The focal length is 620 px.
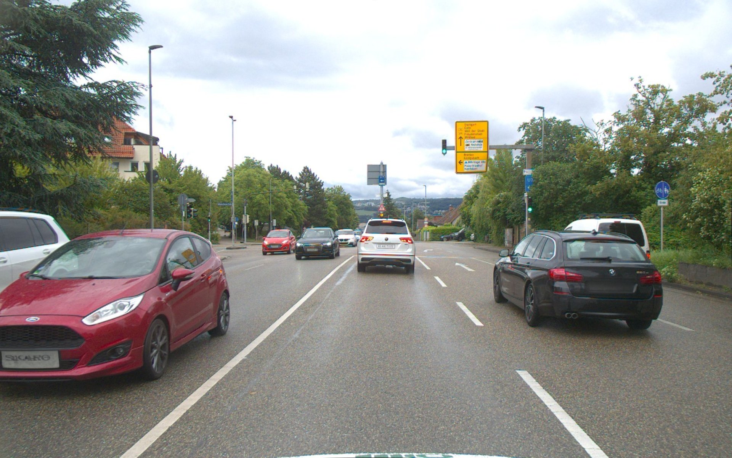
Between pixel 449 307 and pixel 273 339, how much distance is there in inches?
165

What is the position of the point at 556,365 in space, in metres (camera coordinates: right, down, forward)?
(2.07, 1.49, 6.91)

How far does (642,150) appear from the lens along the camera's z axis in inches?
1248

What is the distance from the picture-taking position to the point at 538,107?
39065 millimetres

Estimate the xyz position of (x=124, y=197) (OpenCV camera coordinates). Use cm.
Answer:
(-1308, -137, 3255)

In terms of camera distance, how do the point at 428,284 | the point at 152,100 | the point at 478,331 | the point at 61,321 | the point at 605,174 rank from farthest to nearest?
the point at 605,174 → the point at 152,100 → the point at 428,284 → the point at 478,331 → the point at 61,321

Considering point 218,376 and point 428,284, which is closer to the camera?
point 218,376

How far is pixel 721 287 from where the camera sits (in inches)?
616

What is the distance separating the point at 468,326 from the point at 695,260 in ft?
36.3

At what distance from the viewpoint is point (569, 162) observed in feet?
119

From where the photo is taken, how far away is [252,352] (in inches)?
294

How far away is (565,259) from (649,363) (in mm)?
1945

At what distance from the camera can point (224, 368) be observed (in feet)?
21.9

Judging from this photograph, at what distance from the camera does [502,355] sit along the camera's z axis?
24.5 ft

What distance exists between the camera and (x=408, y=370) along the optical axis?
656 cm

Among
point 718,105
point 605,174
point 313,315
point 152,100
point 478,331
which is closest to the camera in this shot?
point 478,331

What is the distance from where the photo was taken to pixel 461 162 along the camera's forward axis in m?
36.6

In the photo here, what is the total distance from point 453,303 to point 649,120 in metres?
26.9

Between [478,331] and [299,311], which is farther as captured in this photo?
[299,311]

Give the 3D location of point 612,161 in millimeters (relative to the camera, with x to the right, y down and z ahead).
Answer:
(14286, -3602, 36578)

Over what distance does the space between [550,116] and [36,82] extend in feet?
99.1

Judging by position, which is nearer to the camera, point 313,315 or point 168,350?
point 168,350

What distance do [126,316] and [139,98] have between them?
18.7 m
